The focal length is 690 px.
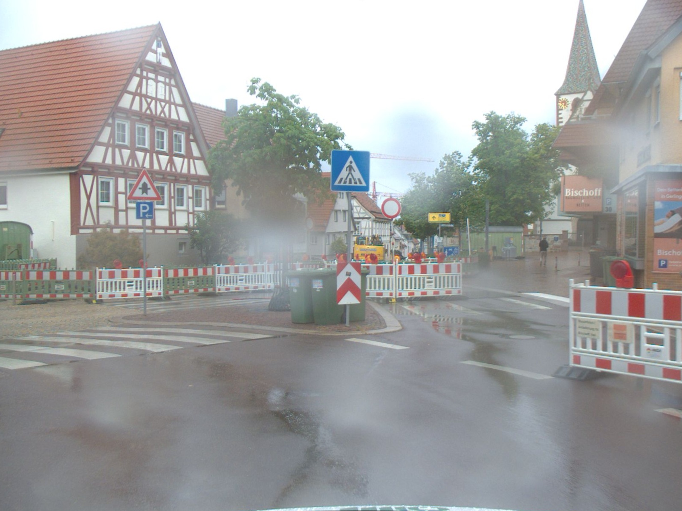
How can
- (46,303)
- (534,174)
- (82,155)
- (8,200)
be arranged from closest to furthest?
(46,303) → (82,155) → (8,200) → (534,174)

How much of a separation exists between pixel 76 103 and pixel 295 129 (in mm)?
20718

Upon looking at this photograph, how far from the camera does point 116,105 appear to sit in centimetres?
3177

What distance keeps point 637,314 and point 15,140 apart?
32915 millimetres

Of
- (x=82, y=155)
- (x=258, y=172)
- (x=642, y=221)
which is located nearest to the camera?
(x=258, y=172)

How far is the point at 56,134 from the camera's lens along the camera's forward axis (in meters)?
32.3

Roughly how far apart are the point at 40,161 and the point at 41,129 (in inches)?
96.3

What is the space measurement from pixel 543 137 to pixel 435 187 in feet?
76.7

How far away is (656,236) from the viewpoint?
60.3 ft

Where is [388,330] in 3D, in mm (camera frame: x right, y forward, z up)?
(887, 12805, -1335)

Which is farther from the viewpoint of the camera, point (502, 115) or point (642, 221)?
point (502, 115)

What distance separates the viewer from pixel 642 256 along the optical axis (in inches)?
805

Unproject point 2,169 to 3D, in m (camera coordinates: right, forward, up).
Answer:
(-15.68, 32.33, 3.81)

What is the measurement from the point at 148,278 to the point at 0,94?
1987 cm

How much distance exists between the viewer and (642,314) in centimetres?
737

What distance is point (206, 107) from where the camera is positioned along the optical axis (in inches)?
1843

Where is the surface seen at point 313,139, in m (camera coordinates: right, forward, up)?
(-0.65, 16.44, 2.64)

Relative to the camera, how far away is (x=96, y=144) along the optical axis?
101 ft

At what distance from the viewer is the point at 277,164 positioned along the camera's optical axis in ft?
61.8

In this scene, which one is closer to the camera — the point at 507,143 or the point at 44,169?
the point at 44,169

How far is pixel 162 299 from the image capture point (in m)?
23.5

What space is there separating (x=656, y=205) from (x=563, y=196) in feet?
47.9

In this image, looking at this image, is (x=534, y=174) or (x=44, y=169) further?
(x=534, y=174)
